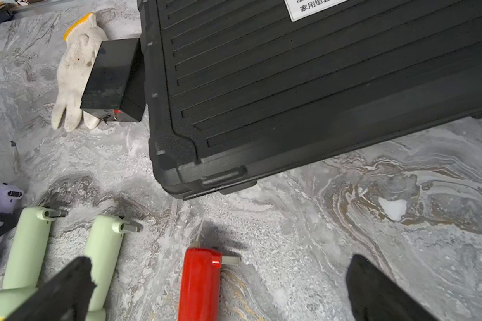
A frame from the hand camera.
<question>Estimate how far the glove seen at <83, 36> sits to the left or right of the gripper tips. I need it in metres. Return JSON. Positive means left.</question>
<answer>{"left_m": 0.231}</answer>
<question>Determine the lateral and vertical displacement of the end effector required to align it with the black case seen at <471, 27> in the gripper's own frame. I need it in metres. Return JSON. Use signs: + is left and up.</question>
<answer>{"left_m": -0.181, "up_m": 0.062}</answer>
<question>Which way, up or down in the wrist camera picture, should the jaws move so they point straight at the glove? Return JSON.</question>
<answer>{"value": "up"}</answer>
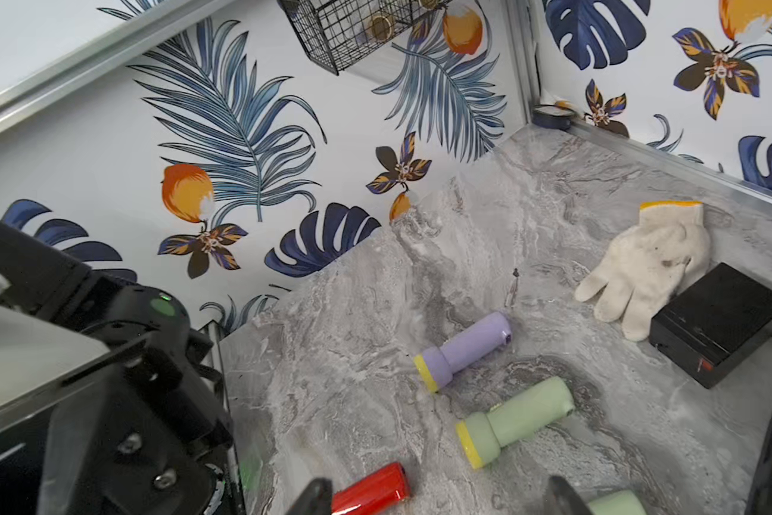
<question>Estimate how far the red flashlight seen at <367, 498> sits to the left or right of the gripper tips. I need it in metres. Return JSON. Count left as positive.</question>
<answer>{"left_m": 0.074}</answer>
